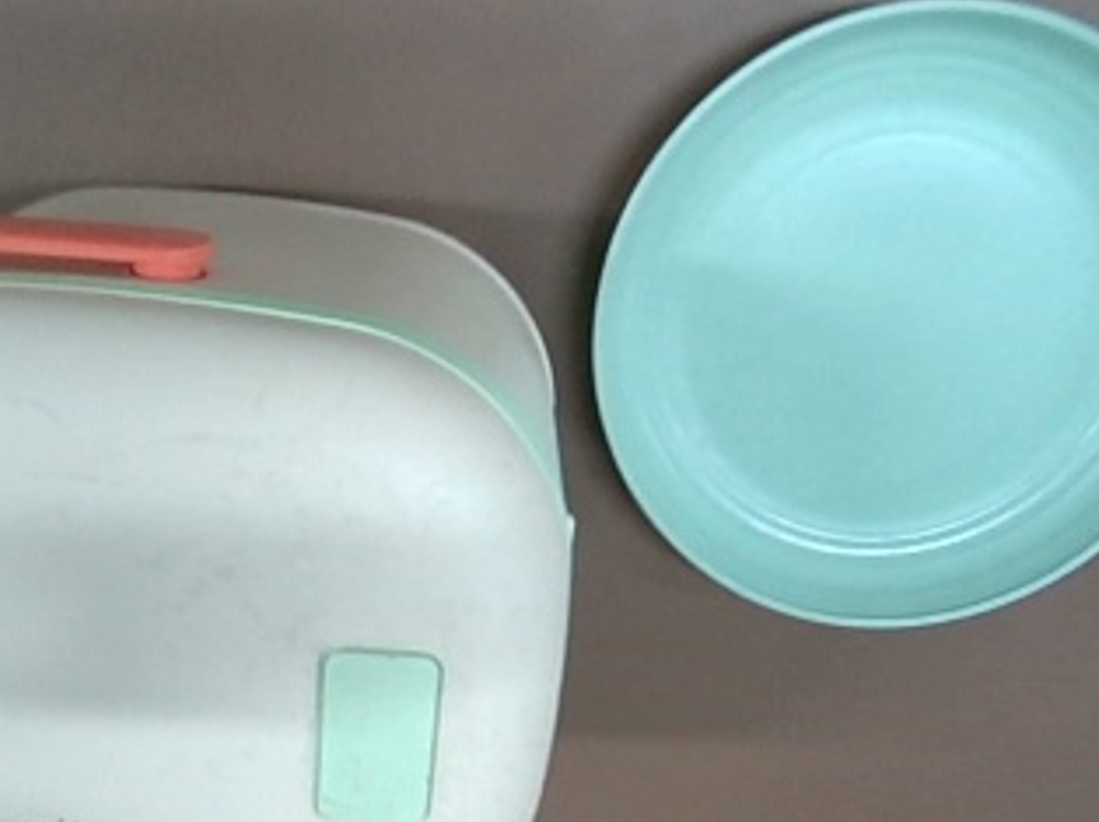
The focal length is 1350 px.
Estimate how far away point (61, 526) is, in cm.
27.0
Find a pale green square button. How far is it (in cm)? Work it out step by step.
Pixel: (376, 697)
Edges: (321, 735), (436, 739)
Apparent size = √((436 − 321)² + (739 − 735)²) = 115 px
Real size ≈ 2.5 cm
Depth = focal length × real size ÷ apparent size = 1350 × 2.5 ÷ 115 = 29.3 cm
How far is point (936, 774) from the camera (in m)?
0.518
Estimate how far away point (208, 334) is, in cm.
27.2
